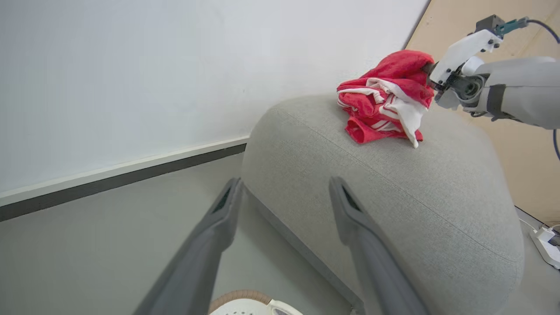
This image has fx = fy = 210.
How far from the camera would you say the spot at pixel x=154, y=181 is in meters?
0.604 m

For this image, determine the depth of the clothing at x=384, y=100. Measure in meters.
0.399 m

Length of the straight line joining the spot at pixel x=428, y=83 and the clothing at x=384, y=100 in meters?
0.085 m

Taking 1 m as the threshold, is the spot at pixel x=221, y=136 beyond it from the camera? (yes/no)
no

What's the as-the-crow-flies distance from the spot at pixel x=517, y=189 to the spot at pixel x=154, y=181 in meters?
1.758 m

